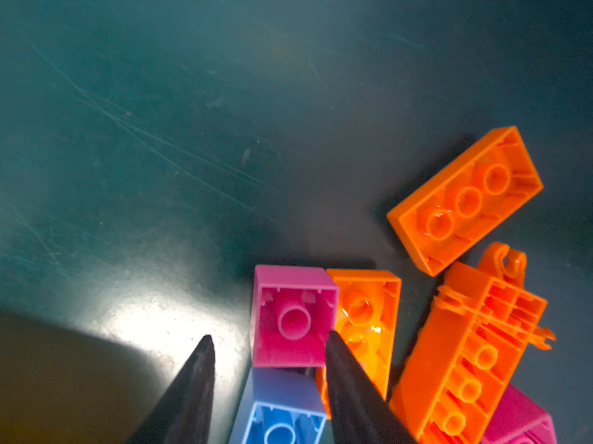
Question: Is the orange brick at pixel (477,192) closer to the image's right edge than to its left edge?
A) yes
B) no
Answer: A

Question: Put a dot at the midpoint of the magenta brick at pixel (294,306) and the orange brick at pixel (477,192): is the orange brick at pixel (477,192) to the dot's left or right?
A) left
B) right
Answer: B

Question: Measuring in pixels up from the bottom edge of the photo, is the magenta brick at pixel (294,306) at a greater height than the light-blue plastic brick at pixel (281,415)?
A) no
B) yes
Answer: B

